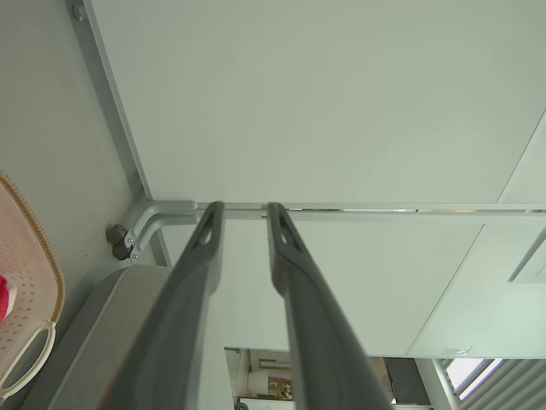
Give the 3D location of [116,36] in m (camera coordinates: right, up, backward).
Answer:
(-0.389, 0.422, -0.627)

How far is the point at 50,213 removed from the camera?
57.2 cm

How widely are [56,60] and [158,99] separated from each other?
252 millimetres

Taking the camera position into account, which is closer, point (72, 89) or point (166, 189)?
point (72, 89)

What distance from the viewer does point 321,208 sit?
98.2cm

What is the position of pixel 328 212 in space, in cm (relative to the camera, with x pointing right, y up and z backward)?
(18.9, -2.5, -99.2)

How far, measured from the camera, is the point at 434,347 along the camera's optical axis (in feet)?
5.109

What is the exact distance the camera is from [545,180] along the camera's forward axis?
905 mm

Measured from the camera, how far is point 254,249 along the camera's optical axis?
109.6 cm

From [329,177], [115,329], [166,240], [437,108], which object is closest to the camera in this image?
[115,329]

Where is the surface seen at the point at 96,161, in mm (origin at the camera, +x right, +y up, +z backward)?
(-507, 126, -736)

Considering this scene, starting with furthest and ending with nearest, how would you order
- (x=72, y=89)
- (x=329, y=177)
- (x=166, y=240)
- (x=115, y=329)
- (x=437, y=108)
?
(x=166, y=240)
(x=329, y=177)
(x=437, y=108)
(x=72, y=89)
(x=115, y=329)

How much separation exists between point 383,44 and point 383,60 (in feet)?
0.120

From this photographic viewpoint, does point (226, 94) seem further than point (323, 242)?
No

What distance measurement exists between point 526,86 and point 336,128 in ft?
1.518

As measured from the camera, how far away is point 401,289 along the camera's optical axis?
49.11 inches

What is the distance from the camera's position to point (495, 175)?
35.33 inches

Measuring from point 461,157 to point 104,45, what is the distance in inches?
40.68

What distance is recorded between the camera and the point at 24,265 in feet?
1.322

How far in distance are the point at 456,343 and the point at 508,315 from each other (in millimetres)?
302

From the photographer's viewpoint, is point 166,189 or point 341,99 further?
point 166,189

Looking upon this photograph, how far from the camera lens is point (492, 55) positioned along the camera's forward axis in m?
0.680

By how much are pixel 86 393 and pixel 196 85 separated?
722mm
